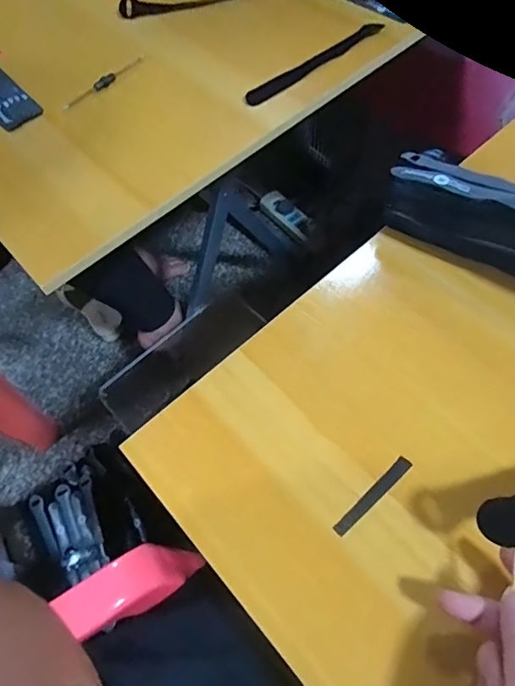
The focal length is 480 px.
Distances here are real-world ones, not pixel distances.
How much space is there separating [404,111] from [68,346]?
36.48 inches

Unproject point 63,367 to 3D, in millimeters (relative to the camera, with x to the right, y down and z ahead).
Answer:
(-409, 51, 1010)

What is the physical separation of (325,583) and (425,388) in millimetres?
164

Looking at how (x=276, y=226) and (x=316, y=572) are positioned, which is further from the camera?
(x=276, y=226)

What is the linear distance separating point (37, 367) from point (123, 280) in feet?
0.852

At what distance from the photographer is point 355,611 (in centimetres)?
30.2

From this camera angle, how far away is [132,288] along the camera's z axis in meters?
1.007

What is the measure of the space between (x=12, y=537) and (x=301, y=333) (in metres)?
0.736

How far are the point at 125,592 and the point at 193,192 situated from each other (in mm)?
354

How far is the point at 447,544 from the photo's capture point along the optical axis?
32.0 cm

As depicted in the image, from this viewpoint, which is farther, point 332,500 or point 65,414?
point 65,414

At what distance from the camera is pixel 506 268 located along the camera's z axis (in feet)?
1.406

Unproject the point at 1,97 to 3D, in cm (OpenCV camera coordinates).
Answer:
(-30.7, -29.4, 57.4)

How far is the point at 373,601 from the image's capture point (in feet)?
1.000

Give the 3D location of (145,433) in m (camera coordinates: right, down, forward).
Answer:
(-0.088, 0.071, 0.376)

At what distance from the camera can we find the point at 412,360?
15.39 inches

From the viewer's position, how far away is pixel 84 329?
1066mm

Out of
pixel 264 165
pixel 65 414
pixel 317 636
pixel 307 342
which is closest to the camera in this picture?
pixel 317 636

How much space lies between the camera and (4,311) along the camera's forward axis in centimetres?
110.9

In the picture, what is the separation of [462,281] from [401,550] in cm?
23.5

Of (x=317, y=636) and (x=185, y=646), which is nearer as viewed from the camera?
(x=317, y=636)

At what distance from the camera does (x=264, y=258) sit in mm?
1158

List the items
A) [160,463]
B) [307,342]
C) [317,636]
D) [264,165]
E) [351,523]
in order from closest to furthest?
1. [317,636]
2. [351,523]
3. [160,463]
4. [307,342]
5. [264,165]
